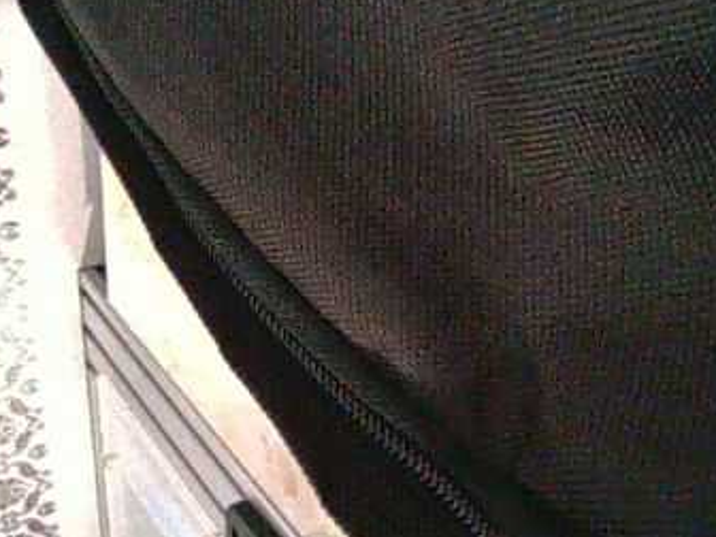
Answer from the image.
### Is point (15, 150) more in the foreground than point (265, 452)? Write 1 for yes and 0 for no.
0

### I'd like the distance from the camera to point (235, 420). Use centimetres. Roughly is fine.
40 centimeters.

### How far off is point (231, 497) from point (414, 510) in centimetres? Roughly is fine.
33 centimeters.

